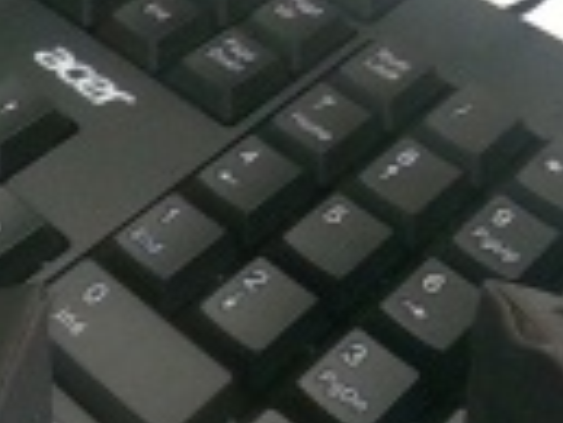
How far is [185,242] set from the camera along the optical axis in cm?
15.2

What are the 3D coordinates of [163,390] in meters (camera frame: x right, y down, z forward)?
(-0.017, 0.026, 0.134)

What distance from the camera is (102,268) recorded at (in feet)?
0.493

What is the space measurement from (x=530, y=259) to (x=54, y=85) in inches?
3.56

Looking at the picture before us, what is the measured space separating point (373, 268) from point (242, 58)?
0.168ft

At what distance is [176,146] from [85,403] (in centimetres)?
5.3

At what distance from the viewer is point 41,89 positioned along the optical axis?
0.177m

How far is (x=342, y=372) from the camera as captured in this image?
0.138 meters

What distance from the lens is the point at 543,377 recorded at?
0.281 ft

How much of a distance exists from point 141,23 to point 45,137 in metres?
0.032

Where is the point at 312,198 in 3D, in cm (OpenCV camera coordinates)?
(0.5, -0.2, 16.5)

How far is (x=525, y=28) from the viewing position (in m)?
0.200

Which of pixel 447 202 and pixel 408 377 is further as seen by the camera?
pixel 447 202

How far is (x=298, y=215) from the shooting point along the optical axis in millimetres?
163

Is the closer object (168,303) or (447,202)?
(168,303)

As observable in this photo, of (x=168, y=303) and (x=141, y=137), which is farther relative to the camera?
(x=141, y=137)

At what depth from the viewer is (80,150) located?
167 mm

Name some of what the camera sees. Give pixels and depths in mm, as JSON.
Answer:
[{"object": "keyboard", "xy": [128, 111], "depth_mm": 175}]
